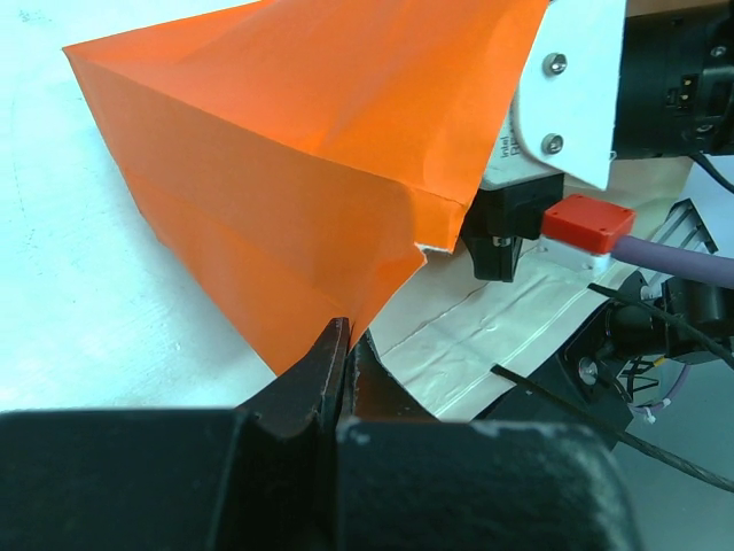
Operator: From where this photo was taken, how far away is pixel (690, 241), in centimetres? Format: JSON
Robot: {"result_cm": 67.4}
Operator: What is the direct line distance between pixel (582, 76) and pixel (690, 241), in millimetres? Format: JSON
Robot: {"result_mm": 703}
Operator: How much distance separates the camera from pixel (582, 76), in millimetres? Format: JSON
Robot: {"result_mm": 121}
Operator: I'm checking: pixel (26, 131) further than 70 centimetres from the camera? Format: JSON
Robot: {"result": false}
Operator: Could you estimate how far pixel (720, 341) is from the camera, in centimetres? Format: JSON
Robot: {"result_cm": 40.2}
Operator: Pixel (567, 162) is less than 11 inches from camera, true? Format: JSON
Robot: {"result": true}
